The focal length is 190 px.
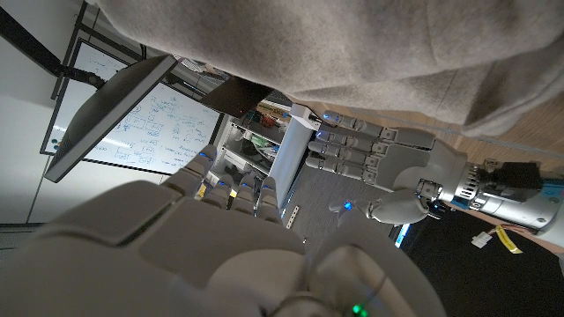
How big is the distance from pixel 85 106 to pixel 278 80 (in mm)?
656

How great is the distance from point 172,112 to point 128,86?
56.71 inches

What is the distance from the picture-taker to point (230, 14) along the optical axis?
14.4 centimetres

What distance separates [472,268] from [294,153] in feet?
5.233

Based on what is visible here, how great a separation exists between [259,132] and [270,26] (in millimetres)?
1928

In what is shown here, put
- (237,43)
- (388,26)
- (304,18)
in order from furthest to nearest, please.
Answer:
1. (237,43)
2. (304,18)
3. (388,26)

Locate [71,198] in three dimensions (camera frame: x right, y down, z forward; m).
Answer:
(-1.759, 0.278, 1.664)

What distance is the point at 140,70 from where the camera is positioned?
19.60 inches

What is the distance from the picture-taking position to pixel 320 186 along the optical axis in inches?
68.25

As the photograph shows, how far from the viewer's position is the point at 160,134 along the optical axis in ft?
5.774

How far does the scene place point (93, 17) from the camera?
4.309ft

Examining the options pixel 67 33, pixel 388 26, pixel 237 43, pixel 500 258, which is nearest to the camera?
pixel 388 26

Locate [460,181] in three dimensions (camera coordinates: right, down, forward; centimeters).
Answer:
(21.9, 2.1, 23.5)

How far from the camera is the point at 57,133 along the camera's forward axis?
4.384ft

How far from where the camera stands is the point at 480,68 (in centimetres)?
12.9

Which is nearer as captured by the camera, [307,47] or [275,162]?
[307,47]

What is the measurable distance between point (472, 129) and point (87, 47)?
195.8cm

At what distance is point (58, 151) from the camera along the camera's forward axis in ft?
1.485

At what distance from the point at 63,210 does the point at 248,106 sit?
6.728 ft

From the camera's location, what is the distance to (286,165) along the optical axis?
1806 millimetres

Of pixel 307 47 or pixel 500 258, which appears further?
pixel 500 258

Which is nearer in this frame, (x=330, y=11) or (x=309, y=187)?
(x=330, y=11)

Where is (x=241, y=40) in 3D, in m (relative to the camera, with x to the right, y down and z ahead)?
(-0.029, -0.089, 0.153)
